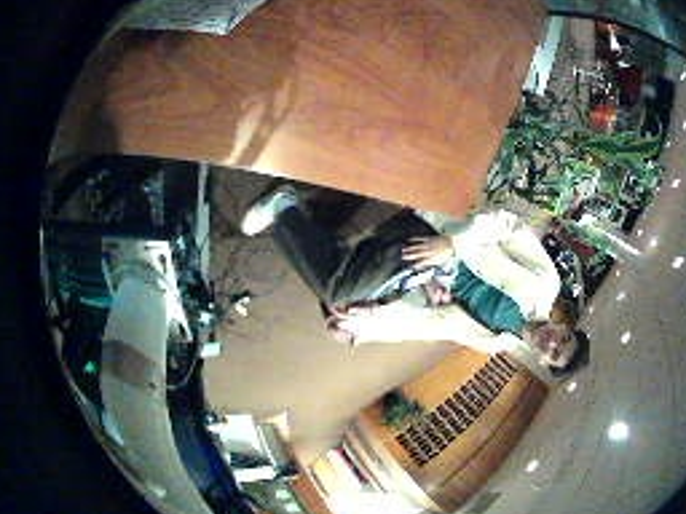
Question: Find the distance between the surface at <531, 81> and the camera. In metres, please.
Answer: 0.46

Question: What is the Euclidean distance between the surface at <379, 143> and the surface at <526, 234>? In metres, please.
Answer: 0.71

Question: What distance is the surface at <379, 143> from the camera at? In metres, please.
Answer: 0.21

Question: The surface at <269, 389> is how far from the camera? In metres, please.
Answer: 1.84

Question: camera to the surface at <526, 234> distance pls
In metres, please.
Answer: 0.53

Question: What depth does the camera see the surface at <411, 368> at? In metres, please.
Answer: 3.47

